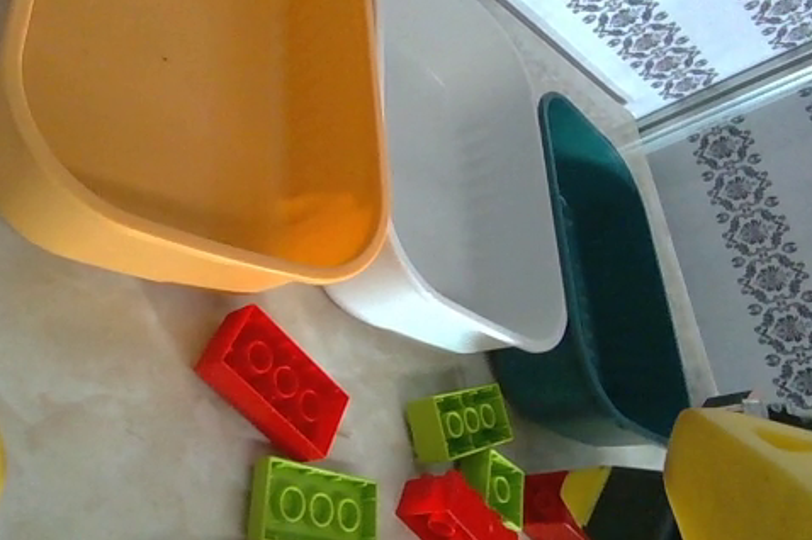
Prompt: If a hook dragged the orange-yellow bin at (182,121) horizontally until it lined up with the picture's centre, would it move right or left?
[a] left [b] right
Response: [b] right

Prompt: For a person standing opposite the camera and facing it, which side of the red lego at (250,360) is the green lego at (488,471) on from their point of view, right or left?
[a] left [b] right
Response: [a] left

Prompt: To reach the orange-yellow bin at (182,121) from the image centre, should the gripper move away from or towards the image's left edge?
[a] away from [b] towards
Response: [b] towards

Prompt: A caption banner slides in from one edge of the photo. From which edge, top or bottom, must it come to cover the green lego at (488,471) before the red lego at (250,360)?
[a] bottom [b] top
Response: [a] bottom

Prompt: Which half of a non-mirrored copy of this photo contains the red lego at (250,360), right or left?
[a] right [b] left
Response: [b] left

